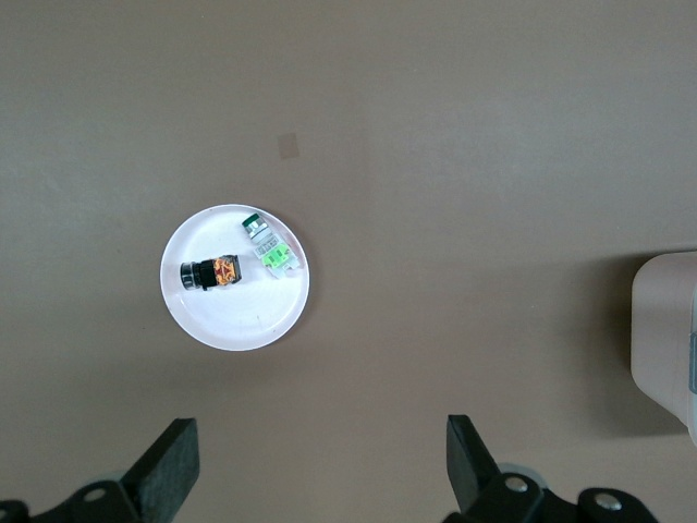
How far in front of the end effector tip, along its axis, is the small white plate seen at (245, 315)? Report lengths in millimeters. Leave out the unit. 382
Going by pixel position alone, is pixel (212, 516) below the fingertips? yes
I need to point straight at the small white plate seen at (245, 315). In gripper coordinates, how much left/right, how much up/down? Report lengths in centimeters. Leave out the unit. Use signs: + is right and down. (-13, 4)
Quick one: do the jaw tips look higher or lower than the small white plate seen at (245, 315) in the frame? lower
